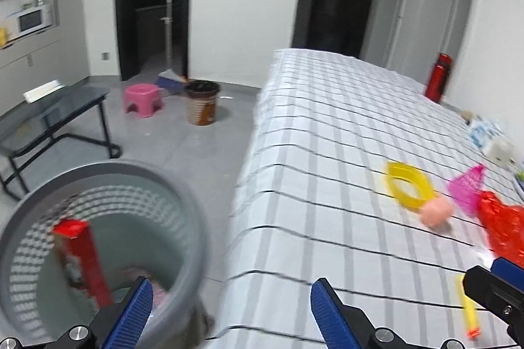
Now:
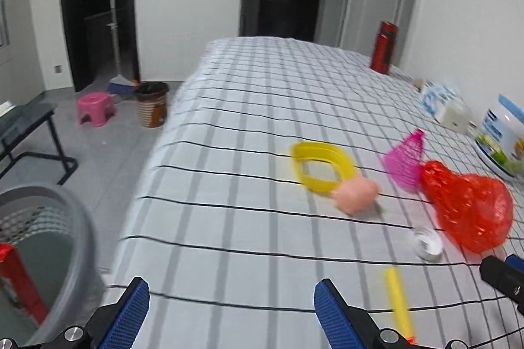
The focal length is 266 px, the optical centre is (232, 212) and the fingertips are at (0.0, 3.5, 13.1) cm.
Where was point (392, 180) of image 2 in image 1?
[456, 204]
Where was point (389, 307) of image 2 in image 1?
[460, 304]
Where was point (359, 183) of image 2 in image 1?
[442, 203]
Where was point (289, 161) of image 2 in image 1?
[382, 177]
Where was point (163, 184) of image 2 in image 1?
[284, 181]
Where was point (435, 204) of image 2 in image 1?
[488, 228]
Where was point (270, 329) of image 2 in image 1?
[386, 314]
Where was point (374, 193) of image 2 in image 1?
[449, 214]
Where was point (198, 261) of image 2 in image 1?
[328, 254]
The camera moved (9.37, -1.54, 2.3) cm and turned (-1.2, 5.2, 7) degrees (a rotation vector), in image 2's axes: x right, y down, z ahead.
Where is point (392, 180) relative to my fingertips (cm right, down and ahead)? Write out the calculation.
Same point in image 1: (456, 204)
Lens distortion: too large to triangulate
Depth by eye ≈ 29.1 cm
Right of the camera ≈ 20.1 cm
Down from the camera ≈ -4.0 cm
From the fingertips = (right, down, depth) − fingertips = (20.1, -4.0, 29.1) − (0.0, 3.5, 13.1) = (20.1, -7.5, 16.0) cm
Would closing now pinch that exact spot? no
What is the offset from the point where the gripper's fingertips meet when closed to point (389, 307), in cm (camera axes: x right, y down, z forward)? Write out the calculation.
Same point in image 1: (460, 304)
Lens distortion: too large to triangulate
Depth by eye ≈ 17.8 cm
Right of the camera ≈ 12.6 cm
Down from the camera ≈ 7.7 cm
From the fingertips = (right, down, depth) − fingertips = (12.6, 7.7, 17.8) − (0.0, 3.5, 13.1) = (12.6, 4.2, 4.7) cm
Would closing now pinch that exact spot? no
